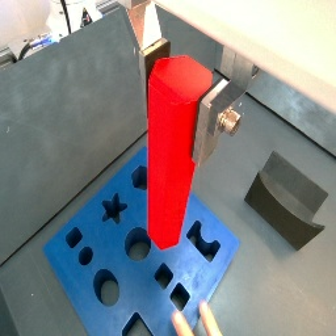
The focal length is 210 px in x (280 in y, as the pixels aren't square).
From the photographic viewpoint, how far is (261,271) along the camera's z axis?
14.45 inches

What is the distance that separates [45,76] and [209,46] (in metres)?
0.45

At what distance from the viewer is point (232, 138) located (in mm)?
508

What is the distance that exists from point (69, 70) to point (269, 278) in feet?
1.53

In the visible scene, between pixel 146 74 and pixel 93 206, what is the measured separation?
26.3 centimetres

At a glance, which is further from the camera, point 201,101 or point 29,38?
point 29,38

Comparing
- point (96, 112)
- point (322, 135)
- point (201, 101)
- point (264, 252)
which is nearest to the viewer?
point (201, 101)

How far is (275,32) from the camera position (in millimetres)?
65

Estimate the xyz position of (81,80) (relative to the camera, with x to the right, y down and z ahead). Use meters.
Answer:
(-0.163, -0.132, 0.405)

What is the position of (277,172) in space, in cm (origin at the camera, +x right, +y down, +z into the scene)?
(24.6, 0.5, 44.3)

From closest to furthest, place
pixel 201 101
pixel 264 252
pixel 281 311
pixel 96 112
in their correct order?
pixel 201 101 → pixel 281 311 → pixel 264 252 → pixel 96 112

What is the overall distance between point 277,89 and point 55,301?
0.61 metres

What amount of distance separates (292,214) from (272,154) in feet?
0.41

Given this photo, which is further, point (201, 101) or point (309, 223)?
point (309, 223)

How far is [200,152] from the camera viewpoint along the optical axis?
137 millimetres

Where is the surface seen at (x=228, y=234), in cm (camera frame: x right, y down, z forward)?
(10.9, 8.1, 34.3)

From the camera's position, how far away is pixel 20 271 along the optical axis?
0.35m

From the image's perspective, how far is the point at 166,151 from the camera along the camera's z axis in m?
0.14

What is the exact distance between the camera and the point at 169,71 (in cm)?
13.6

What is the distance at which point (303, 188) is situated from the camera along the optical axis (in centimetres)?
41.9

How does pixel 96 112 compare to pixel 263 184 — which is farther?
pixel 96 112

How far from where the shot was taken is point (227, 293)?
349mm

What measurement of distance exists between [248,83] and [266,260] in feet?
1.14
